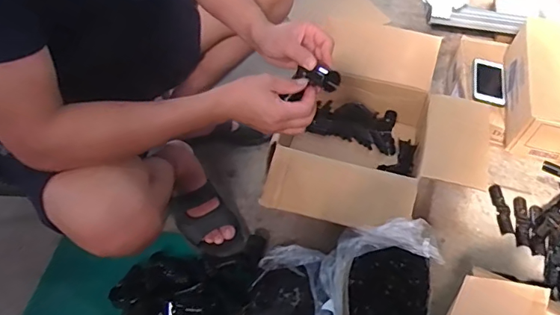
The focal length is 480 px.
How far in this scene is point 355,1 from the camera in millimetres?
1589

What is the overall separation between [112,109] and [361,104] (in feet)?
2.366

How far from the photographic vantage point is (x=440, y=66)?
1412 millimetres

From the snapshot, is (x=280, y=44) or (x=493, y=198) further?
(x=493, y=198)

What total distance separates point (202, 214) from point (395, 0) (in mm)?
1062

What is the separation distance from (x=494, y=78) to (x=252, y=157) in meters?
0.699

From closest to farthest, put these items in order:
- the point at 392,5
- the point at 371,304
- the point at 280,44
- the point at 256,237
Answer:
1. the point at 280,44
2. the point at 371,304
3. the point at 256,237
4. the point at 392,5

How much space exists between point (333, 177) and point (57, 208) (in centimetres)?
50.6

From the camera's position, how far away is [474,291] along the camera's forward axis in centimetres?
79.7

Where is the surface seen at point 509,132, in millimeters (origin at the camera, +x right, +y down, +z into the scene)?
(535, -58, 1094)

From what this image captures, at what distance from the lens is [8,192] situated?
85.5 centimetres

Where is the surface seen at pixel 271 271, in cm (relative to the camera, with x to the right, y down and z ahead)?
(-1.7, 22.8, 97.0)

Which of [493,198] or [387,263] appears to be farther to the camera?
[493,198]

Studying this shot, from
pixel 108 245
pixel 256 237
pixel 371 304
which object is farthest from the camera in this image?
pixel 256 237

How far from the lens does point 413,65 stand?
3.800 feet

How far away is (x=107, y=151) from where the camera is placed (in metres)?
0.671

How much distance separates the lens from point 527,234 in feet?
3.426

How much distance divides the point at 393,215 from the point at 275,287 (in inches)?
10.73

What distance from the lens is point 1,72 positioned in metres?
0.605

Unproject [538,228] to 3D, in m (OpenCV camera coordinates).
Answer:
(0.577, 0.158, 1.048)

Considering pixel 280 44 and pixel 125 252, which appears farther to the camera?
pixel 280 44

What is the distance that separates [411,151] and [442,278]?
1.075 feet

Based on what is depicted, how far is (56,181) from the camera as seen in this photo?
0.664 metres
